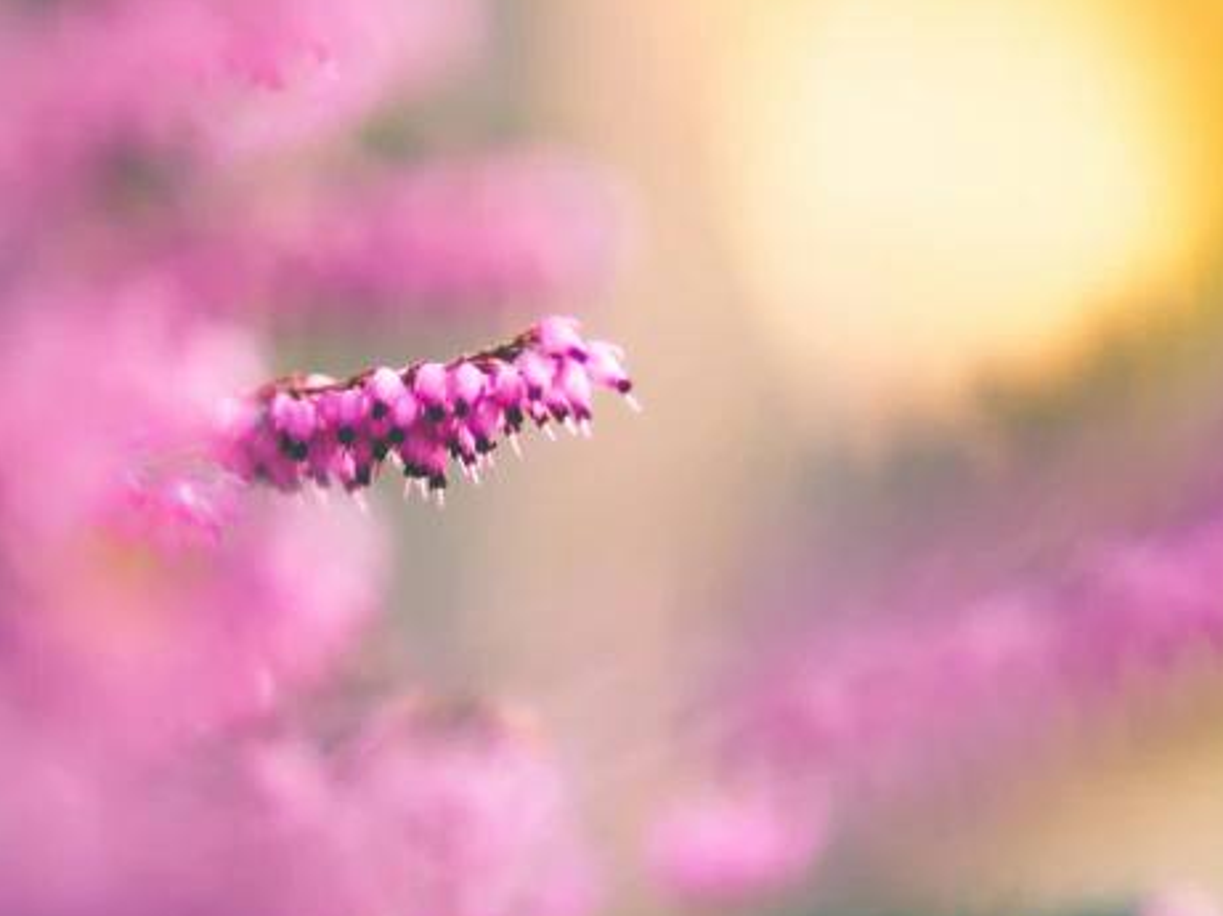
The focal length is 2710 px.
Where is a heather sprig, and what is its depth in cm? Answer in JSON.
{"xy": [423, 412], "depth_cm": 22.8}
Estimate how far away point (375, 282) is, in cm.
32.2
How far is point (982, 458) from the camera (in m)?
0.32
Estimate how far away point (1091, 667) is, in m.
0.32
